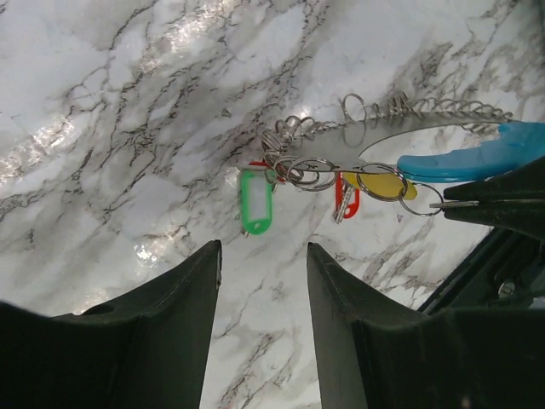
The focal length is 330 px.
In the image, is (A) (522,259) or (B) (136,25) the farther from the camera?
(A) (522,259)

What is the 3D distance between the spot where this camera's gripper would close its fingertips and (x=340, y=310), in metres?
0.08

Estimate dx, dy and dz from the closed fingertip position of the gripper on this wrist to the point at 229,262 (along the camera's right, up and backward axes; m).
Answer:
(-0.026, -0.020, -0.091)

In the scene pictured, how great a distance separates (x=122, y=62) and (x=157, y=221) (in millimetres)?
93

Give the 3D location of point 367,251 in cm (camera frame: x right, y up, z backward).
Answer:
(8.2, -3.8, -29.6)

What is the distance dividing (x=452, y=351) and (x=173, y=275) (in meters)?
0.09

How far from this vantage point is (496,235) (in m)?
0.38

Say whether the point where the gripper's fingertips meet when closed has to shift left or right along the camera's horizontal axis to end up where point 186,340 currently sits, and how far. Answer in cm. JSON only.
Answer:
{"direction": "left", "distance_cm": 2.0}

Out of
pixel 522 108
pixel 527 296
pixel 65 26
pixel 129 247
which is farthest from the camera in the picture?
pixel 527 296

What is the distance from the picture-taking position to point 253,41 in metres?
0.21

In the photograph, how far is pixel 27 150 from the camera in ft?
0.57

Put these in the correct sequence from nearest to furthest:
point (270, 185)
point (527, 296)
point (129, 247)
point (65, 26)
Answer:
point (65, 26)
point (129, 247)
point (270, 185)
point (527, 296)

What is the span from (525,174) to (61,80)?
0.21 meters

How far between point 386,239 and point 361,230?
3.2 centimetres

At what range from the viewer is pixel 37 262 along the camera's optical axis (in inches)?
7.36

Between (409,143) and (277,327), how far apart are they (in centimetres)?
19.2

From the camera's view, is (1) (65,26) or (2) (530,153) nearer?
(2) (530,153)

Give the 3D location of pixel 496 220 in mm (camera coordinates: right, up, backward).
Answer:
(77, -4, -115)

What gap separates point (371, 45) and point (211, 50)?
0.12 m

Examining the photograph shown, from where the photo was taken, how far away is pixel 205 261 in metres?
0.12

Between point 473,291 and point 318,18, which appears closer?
point 318,18

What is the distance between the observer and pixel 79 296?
7.92 inches

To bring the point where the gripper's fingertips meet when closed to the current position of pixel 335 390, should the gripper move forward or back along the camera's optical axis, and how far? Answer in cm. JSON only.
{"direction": "back", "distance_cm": 7.0}

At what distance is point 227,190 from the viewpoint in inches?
8.90

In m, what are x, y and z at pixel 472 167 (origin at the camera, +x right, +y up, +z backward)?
(0.077, 0.016, -0.129)

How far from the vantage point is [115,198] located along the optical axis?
0.646 ft

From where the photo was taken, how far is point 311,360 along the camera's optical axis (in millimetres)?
299
